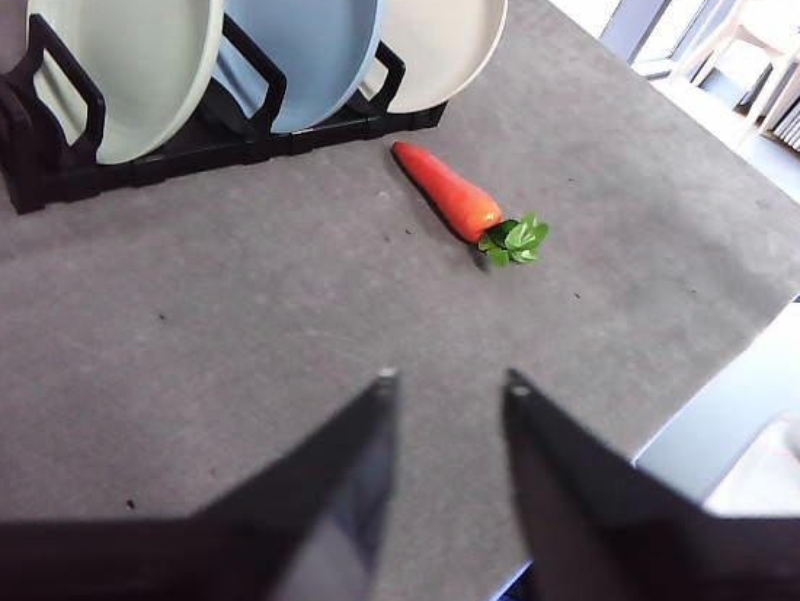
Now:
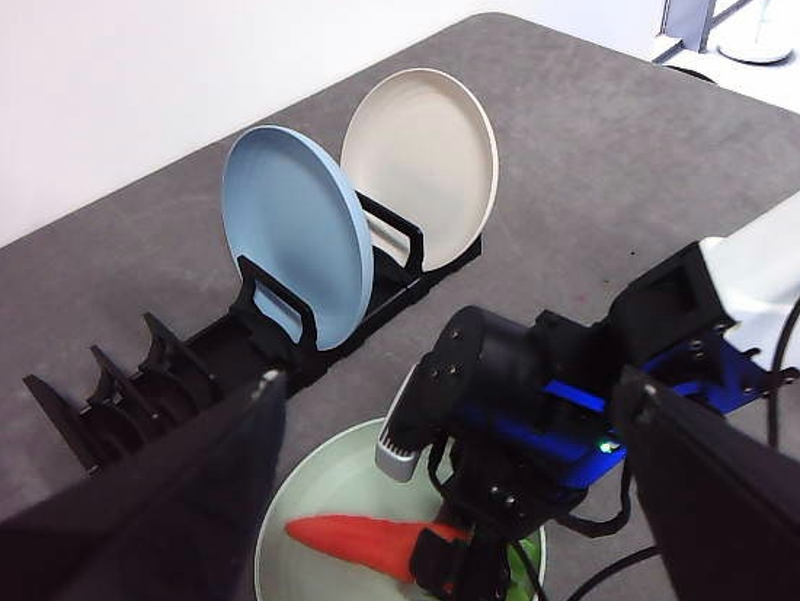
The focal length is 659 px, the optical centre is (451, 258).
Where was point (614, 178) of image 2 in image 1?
[565, 119]
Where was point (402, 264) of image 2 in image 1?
[368, 95]
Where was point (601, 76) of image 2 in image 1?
[567, 40]
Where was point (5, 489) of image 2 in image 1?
out of view
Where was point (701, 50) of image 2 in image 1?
hidden
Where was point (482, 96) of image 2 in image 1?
hidden
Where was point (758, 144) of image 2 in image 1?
[682, 144]
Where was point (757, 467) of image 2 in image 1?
on the gripper
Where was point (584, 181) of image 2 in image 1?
[539, 110]
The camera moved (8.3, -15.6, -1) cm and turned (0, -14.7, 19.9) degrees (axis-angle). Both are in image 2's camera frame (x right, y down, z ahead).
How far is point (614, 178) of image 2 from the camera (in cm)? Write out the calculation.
Same point in image 1: (565, 119)
Lens distortion: small
Without the rotation = (565, 119) rotated by (0, 14.7, -19.9) degrees = (687, 46)
Parallax in y = 46 - 178 = -132 px
Pixels from centre = 46 - 258 = -212 px
Depth = (focal length * move down - pixels from centre * move ahead) / parallax = (659 * (-15.6) - (-212) * (-1)) / (-132) = (-10280.4 - 212) / (-132) = -10492.4 / (-132) = 79.5 cm
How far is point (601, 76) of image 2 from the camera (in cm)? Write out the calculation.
Same point in image 1: (567, 40)
Lens distortion: small
Without the rotation = (567, 40) rotated by (0, 14.7, -19.9) degrees = (660, -33)
Parallax in y = -33 - 76 = -109 px
Pixels from centre = -33 - 258 = -291 px
Depth = (focal length * move down - pixels from centre * move ahead) / parallax = (659 * (-15.6) - (-291) * (-1)) / (-109) = (-10280.4 - 291) / (-109) = -10571.4 / (-109) = 97.0 cm
